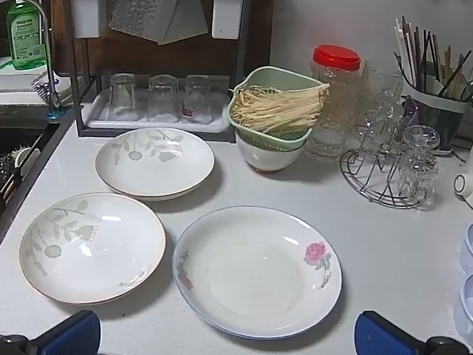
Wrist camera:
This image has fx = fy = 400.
Which horizontal direction in the frame leads the leaf-patterned plate @ column 94, row 246 to the rose-patterned plate @ column 260, row 275?
Right

In terms of width, is the rose-patterned plate @ column 260, row 275 larger than 4 in?
Yes

